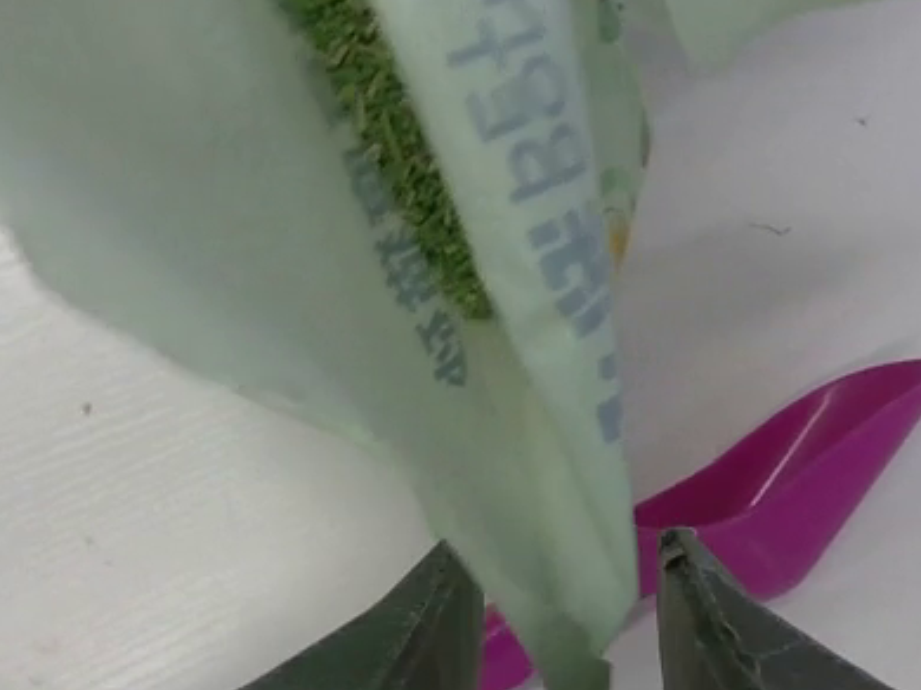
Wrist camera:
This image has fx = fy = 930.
How far away is the scoop at pixel column 766, row 502 from the hand's fingertips, in cm? Number only. -> 13.8
